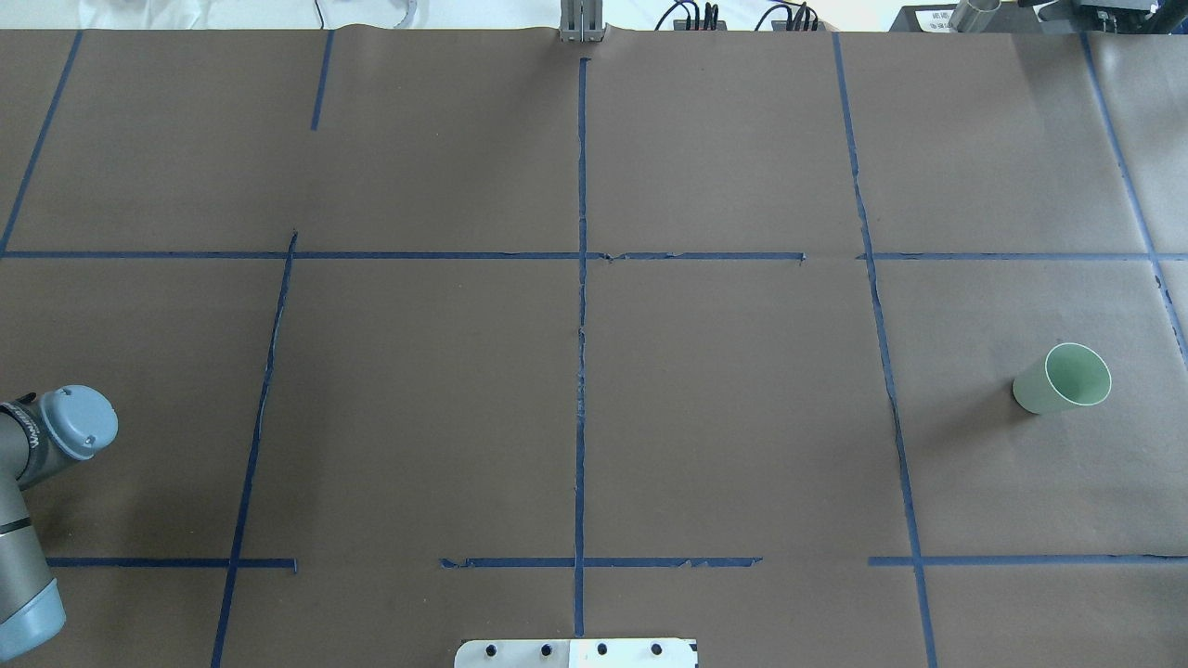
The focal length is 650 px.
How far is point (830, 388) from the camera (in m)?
0.835
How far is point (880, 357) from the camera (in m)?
0.851
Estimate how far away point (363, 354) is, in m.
0.847
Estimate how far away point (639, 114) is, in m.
0.985
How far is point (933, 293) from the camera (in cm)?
88.3
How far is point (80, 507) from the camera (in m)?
0.767
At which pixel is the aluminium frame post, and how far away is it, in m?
(580, 20), 0.989 m
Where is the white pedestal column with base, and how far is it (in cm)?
(527, 652), 71.0 cm
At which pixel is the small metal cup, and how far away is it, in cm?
(965, 18), 107.8 cm
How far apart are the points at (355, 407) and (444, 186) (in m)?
0.340
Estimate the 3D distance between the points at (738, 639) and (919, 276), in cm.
53.4
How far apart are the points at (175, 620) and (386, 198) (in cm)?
58.0
